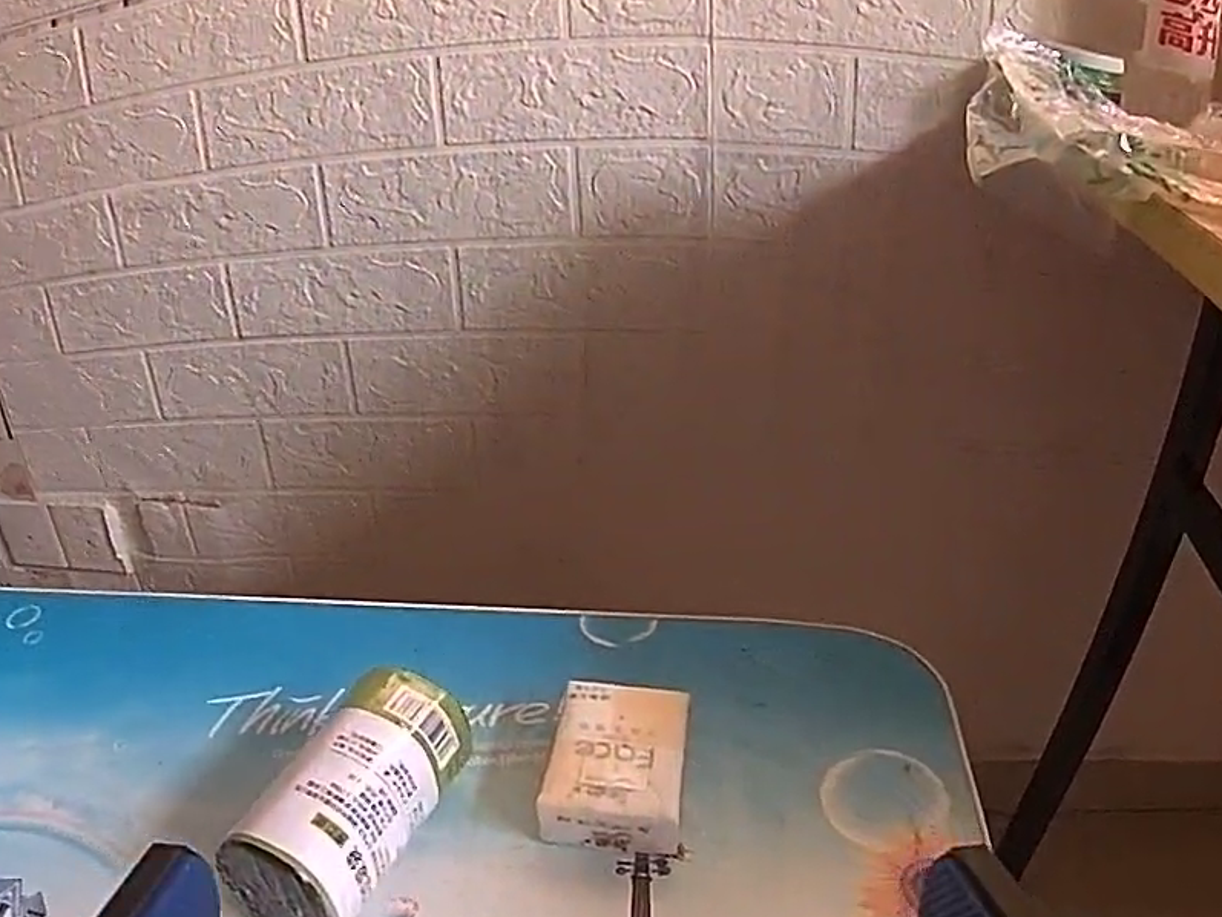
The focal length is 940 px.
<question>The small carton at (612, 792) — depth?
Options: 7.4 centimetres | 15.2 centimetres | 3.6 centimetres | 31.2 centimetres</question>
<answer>31.2 centimetres</answer>
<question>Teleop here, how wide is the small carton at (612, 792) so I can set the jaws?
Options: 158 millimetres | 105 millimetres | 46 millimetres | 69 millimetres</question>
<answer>46 millimetres</answer>
